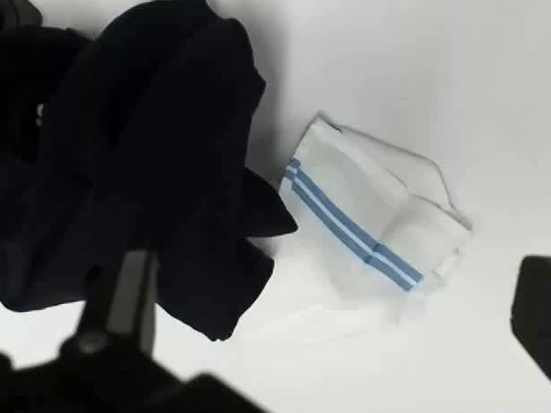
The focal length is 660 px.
> From this vantage point, how far off is the spot at (416, 367) (centimetres)?
approximately 73.8 cm
> Out of the spot at (89, 190) and the spot at (255, 354), which one is the farther away?
the spot at (255, 354)
> What's the depth of the spot at (391, 295) in this frame (centimetres)?
approximately 68.4 cm
> Tell me how far into the scene the spot at (415, 357) sits, measured from the camera. (Unit: centimetres)
approximately 73.4 cm
> Quick check: how far is the spot at (391, 295) from the spot at (331, 237) (centimetres)?
approximately 9.4 cm
> Could you estimate how far the spot at (331, 237) is from the camera (centimetres)?
approximately 64.7 cm
